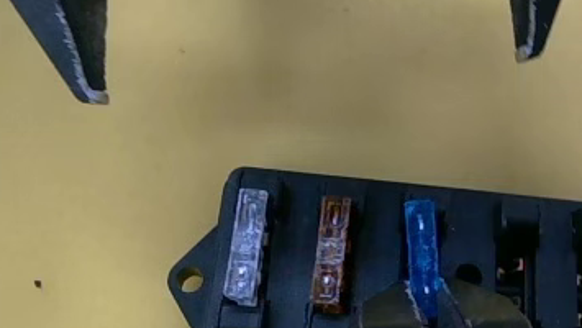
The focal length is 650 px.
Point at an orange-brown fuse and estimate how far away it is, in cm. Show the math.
Location: (331, 255)
Opposite edges: (325, 310), (337, 198)
Apparent span = √((337 - 325)² + (310 - 198)²) = 113 px
Real span ≈ 2.0 cm
Depth = focal length × real span / apparent span = 650 × 2.0 / 113 = 11.5 cm
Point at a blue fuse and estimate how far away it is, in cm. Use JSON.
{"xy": [418, 240], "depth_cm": 10.5}
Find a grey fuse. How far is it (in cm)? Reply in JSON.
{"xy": [246, 243], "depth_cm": 10.7}
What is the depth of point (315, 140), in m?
0.14
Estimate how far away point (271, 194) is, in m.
0.11
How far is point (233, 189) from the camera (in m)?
0.11
